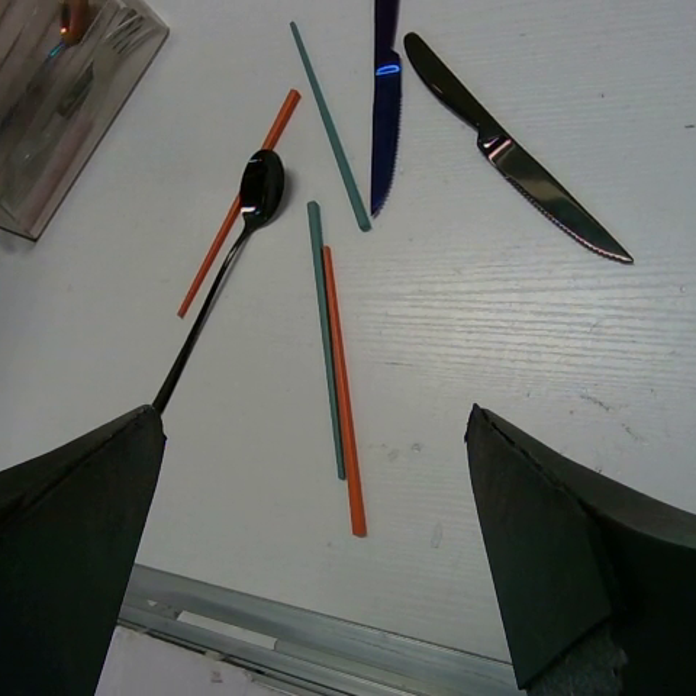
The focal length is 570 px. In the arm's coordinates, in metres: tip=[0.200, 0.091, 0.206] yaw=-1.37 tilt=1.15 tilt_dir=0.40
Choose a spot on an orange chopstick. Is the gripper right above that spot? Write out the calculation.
Orange chopstick: at (290, 100)
Going straight down, the gripper lands at: (466, 455)
Error right in the image ≈ -0.113 m
Error up in the image ≈ 0.256 m
Image right, in the arm's axes = (cos(yaw), sin(yaw)) = (cos(-1.37), sin(-1.37)) = (0.199, -0.980)
Image up, in the arm's axes = (-sin(yaw), cos(yaw)) = (0.980, 0.199)
Move = error right × image right + error up × image up = -0.113 × (0.199, -0.980) + 0.256 × (0.980, 0.199) = (0.228, 0.162) m
Goal = tip + move = (0.200, 0.091) + (0.228, 0.162) = (0.428, 0.253) m
Distance to move = √(0.228² + 0.162²) = 0.280 m
Lined up (within 0.02 m)? 0.280 ≥ 0.02, so no
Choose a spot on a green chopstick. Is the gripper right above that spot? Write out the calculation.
Green chopstick: at (355, 199)
Going straight down, the gripper lands at: (466, 455)
Error right in the image ≈ -0.064 m
Error up in the image ≈ 0.168 m
Image right, in the arm's axes = (cos(yaw), sin(yaw)) = (cos(-1.37), sin(-1.37)) = (0.199, -0.980)
Image up, in the arm's axes = (-sin(yaw), cos(yaw)) = (0.980, 0.199)
Move = error right × image right + error up × image up = -0.064 × (0.199, -0.980) + 0.168 × (0.980, 0.199) = (0.152, 0.096) m
Goal = tip + move = (0.200, 0.091) + (0.152, 0.096) = (0.352, 0.187) m
Distance to move = √(0.152² + 0.096²) = 0.180 m
Lined up (within 0.02 m)? 0.180 ≥ 0.02, so no
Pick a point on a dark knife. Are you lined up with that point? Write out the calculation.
Dark knife: at (506, 155)
Going straight down, the gripper lands at: (466, 455)
Error right in the image ≈ 0.035 m
Error up in the image ≈ 0.176 m
Image right, in the arm's axes = (cos(yaw), sin(yaw)) = (cos(-1.37), sin(-1.37)) = (0.199, -0.980)
Image up, in the arm's axes = (-sin(yaw), cos(yaw)) = (0.980, 0.199)
Move = error right × image right + error up × image up = 0.035 × (0.199, -0.980) + 0.176 × (0.980, 0.199) = (0.179, 0.001) m
Goal = tip + move = (0.200, 0.091) + (0.179, 0.001) = (0.379, 0.092) m
Distance to move = √(0.179² + 0.001²) = 0.179 m
Lined up (within 0.02 m)? 0.179 ≥ 0.02, so no
